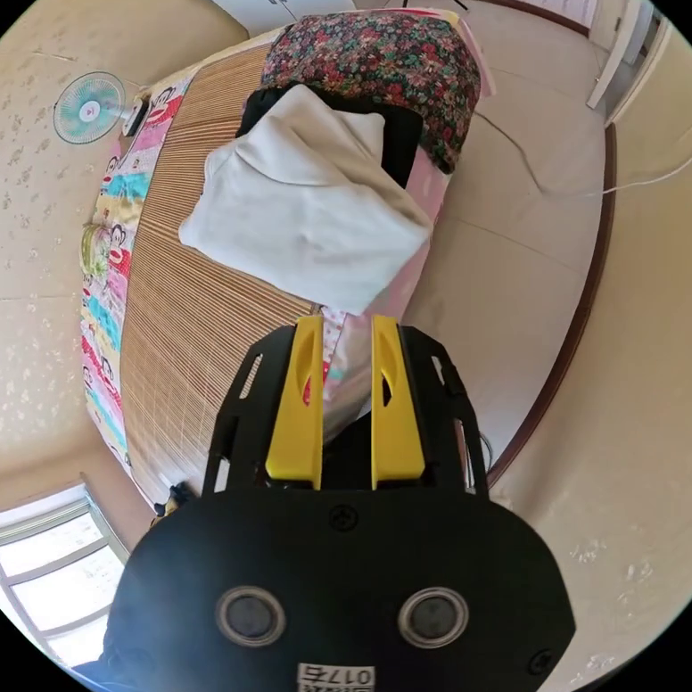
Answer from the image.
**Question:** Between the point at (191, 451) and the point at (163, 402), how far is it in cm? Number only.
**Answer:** 16.6

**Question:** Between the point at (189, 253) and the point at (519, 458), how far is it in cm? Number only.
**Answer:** 119.5

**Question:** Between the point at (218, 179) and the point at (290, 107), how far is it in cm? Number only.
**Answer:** 12.7

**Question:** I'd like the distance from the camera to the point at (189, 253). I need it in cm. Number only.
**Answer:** 48.0

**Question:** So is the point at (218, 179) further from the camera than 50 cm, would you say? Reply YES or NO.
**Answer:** NO

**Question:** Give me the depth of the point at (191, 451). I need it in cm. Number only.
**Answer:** 59.1

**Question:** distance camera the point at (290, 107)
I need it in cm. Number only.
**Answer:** 20.9

